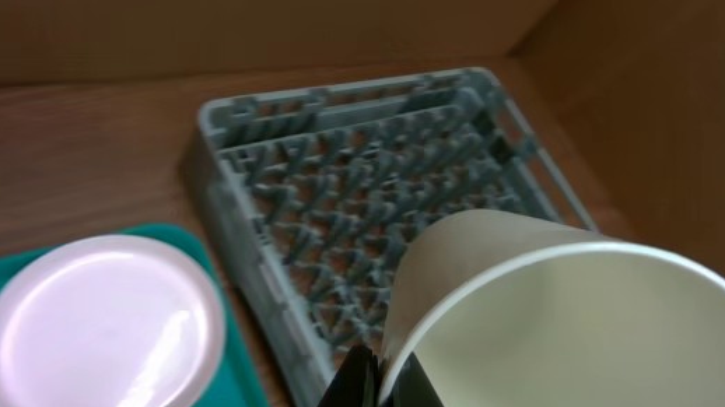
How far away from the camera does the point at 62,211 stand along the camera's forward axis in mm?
457

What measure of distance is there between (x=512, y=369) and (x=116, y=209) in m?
0.46

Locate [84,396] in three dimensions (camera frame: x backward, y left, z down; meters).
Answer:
(-0.388, 0.233, 0.162)

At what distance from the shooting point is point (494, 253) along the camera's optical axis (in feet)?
0.26

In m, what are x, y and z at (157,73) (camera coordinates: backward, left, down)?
(-0.572, 0.254, -0.161)

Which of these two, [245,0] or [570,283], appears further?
[245,0]

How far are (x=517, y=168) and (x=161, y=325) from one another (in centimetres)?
56.2

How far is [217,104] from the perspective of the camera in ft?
1.55

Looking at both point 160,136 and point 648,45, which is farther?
point 648,45

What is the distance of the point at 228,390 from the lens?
0.44 m

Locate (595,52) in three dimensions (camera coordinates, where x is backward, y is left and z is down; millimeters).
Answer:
(-865, -455, -295)

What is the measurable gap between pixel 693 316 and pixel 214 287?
17.17 inches

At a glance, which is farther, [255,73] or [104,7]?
[255,73]

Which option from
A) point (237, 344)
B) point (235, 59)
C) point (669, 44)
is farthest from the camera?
point (669, 44)

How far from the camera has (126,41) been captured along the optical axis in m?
0.51

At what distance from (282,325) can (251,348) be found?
0.07 metres

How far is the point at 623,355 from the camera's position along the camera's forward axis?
11.6 cm

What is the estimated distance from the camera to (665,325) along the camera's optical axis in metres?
0.10

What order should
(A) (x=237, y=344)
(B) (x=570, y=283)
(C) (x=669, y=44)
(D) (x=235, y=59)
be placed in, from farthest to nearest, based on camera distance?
(C) (x=669, y=44)
(D) (x=235, y=59)
(A) (x=237, y=344)
(B) (x=570, y=283)

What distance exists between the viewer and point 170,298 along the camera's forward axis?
1.489 ft

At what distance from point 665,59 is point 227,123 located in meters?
0.76

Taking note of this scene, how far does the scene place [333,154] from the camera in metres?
0.62

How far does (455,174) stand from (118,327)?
1.637ft
